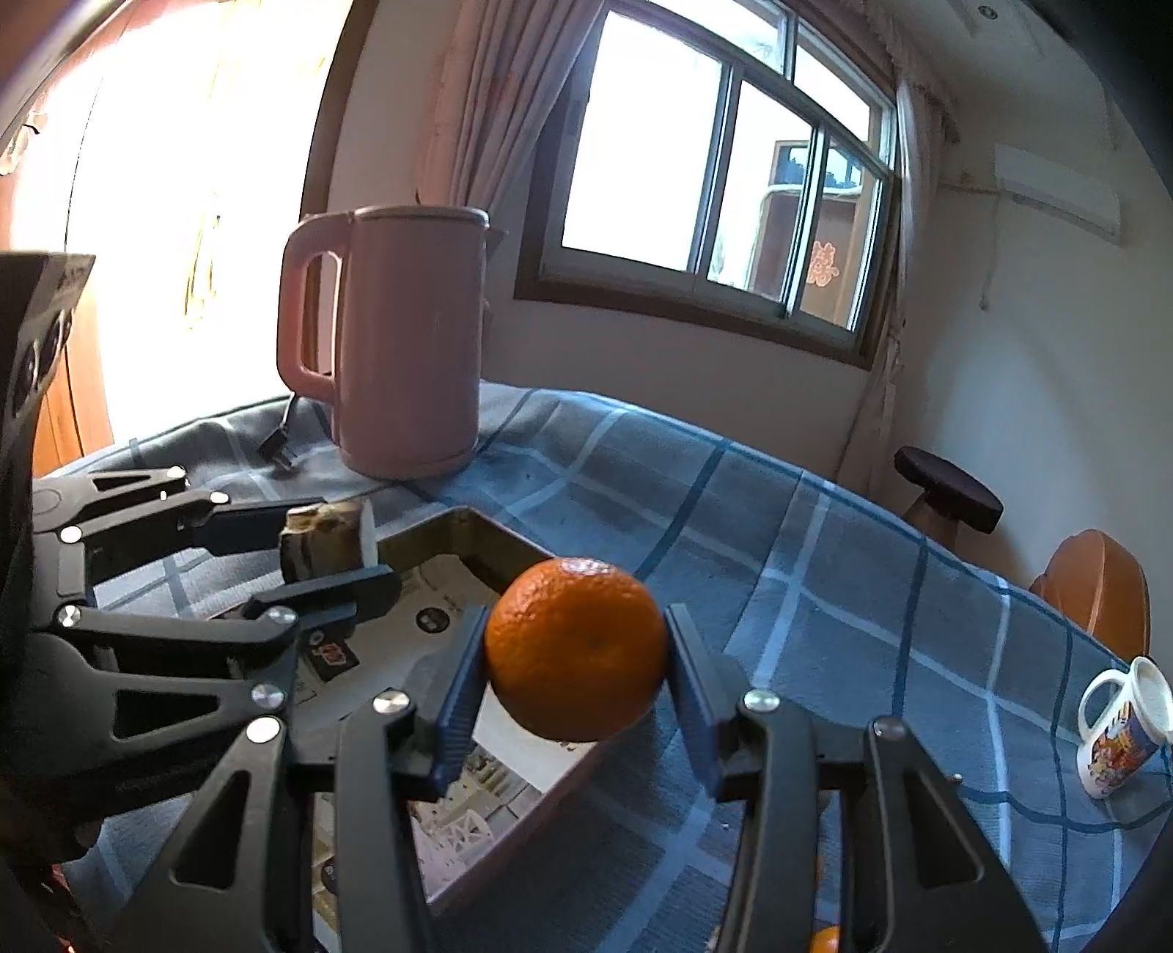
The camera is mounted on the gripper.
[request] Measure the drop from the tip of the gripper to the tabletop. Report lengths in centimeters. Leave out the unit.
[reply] 8.7
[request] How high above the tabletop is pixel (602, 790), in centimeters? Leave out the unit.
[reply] 0.0
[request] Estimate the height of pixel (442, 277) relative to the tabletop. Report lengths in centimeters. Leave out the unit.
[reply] 16.2
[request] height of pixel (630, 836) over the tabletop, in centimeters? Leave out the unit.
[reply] 0.0
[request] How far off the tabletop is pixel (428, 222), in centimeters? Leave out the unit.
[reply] 20.6
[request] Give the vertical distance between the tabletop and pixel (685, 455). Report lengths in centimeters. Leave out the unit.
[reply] 4.4
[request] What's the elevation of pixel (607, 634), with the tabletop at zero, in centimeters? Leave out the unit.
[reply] 11.0
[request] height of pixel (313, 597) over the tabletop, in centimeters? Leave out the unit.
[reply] 9.5
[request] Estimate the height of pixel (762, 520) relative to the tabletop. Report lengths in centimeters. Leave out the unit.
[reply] 2.9
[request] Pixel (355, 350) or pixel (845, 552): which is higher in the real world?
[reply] pixel (355, 350)
